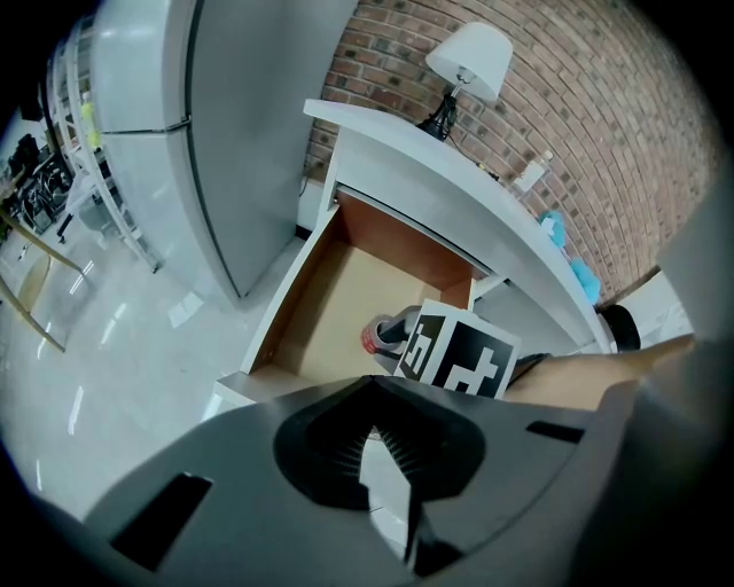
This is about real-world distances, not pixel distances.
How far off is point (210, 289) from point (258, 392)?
79.4 centimetres

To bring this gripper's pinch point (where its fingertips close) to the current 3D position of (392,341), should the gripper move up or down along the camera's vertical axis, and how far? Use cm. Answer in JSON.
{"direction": "down", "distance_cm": 2.8}

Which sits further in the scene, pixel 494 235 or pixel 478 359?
pixel 494 235

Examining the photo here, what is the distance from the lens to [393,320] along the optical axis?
0.854ft

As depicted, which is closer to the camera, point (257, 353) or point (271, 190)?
point (257, 353)

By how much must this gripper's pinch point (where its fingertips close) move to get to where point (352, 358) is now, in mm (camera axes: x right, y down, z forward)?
(-39, 74, 196)

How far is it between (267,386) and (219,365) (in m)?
0.661

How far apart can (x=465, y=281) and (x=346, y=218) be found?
25.5 cm

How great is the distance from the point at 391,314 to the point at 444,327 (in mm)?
246

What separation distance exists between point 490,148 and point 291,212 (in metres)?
0.895

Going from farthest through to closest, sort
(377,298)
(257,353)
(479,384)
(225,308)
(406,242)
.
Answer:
(225,308) → (377,298) → (406,242) → (257,353) → (479,384)

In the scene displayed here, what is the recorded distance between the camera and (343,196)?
0.801 ft

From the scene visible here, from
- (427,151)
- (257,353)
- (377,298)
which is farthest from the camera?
(377,298)

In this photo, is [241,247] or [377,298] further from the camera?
[241,247]

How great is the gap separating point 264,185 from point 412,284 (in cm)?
55.5

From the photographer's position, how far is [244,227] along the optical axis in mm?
481

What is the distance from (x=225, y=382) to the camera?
125mm

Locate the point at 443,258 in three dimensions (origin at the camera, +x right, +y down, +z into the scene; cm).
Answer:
(13.1, -5.5, 29.2)

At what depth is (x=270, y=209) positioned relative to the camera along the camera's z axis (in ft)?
1.888

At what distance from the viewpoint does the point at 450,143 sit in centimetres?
48.7

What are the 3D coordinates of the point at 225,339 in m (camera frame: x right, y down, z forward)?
(-0.607, 0.213, 0.594)

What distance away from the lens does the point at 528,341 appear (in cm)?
47.5

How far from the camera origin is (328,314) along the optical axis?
313mm

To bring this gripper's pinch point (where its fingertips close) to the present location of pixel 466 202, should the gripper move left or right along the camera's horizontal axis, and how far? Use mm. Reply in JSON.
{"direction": "right", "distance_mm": 109}

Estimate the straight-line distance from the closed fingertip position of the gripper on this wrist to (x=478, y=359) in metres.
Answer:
0.064

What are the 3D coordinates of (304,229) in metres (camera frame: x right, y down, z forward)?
(-0.366, -0.339, 0.920)

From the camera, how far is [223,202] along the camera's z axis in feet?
1.102
